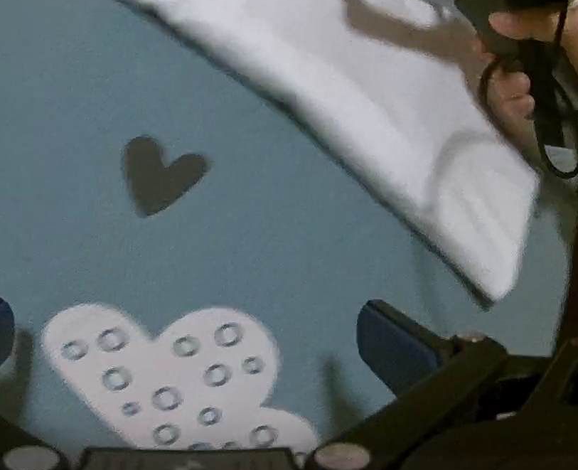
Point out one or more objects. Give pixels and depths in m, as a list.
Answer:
- garment (335,83): 0.254 m

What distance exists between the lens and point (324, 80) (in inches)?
9.89

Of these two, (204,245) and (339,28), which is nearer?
(204,245)

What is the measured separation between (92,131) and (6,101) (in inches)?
1.47

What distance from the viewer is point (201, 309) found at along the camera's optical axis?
0.597ft

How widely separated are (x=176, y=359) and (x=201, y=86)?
0.13 metres

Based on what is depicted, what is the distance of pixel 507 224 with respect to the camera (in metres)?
0.27

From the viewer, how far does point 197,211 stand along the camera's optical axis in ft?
0.66

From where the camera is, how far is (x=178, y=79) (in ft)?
0.75

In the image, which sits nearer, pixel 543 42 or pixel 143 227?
pixel 143 227

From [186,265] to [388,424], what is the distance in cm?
12.8

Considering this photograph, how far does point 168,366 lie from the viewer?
6.54 inches

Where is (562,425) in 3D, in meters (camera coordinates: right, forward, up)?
(0.039, 0.063, -0.027)

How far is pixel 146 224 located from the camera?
7.35 inches

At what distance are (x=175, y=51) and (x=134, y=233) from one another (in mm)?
105

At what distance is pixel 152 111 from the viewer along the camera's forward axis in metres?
0.21

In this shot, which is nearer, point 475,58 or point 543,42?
point 543,42

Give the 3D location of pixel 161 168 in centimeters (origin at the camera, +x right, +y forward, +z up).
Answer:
(-5.0, 20.1, 2.6)
